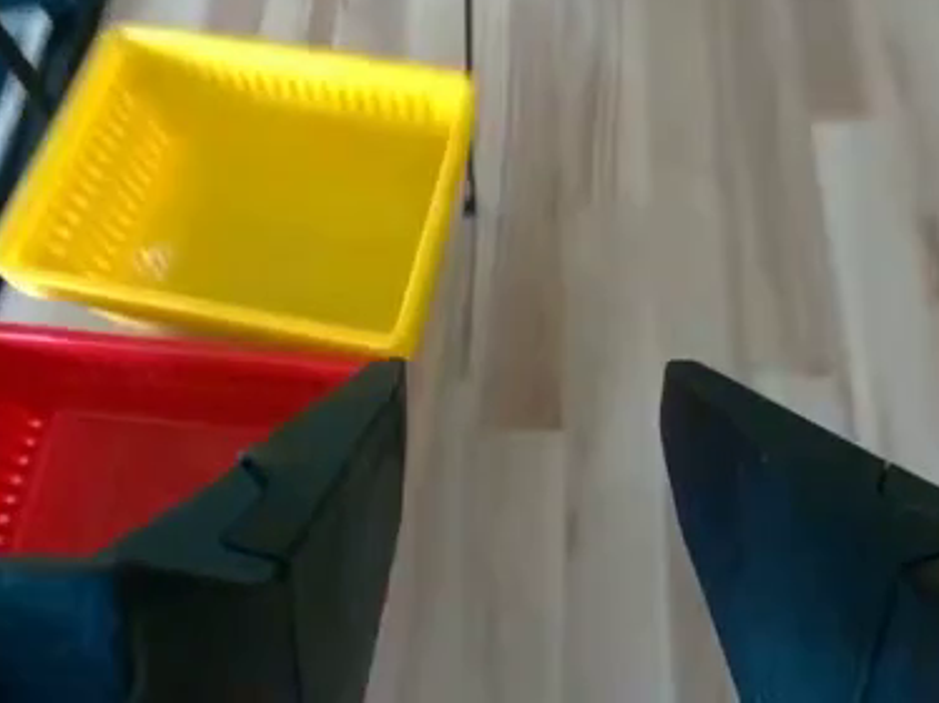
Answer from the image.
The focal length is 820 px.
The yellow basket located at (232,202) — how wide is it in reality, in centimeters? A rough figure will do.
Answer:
16
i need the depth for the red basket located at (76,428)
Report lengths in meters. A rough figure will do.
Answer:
0.34
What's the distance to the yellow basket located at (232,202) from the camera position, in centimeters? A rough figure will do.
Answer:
37
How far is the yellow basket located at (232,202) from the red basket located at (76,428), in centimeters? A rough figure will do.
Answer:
12
